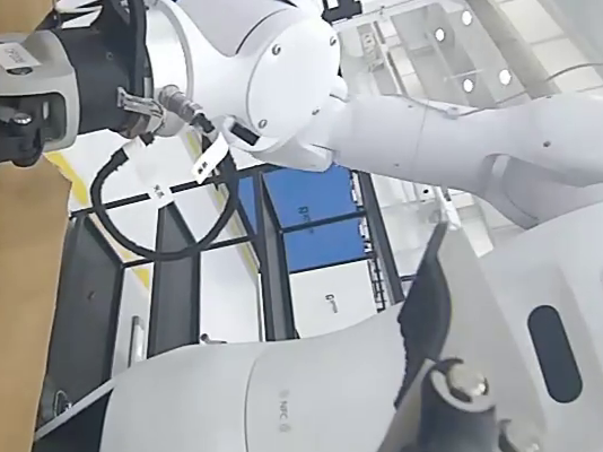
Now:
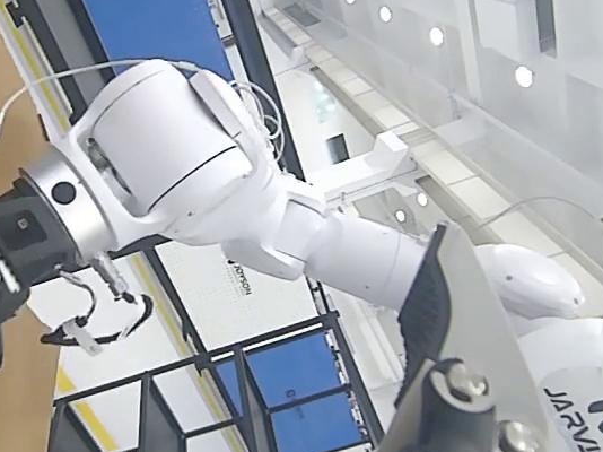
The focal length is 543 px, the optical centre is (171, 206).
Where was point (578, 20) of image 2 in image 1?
out of view
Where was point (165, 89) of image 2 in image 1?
moved
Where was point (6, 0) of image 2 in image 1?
out of view
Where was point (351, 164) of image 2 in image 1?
out of view
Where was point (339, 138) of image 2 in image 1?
out of view
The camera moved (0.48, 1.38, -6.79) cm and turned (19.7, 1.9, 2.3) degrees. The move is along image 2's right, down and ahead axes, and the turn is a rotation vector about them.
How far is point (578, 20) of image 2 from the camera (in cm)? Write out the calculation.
Same point in image 1: out of view, so can't triangulate
Depth ≈ 389.9 cm
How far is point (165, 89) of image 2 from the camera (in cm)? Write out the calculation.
Same point in image 1: it moved, so can't triangulate
Depth ≈ 34.1 cm
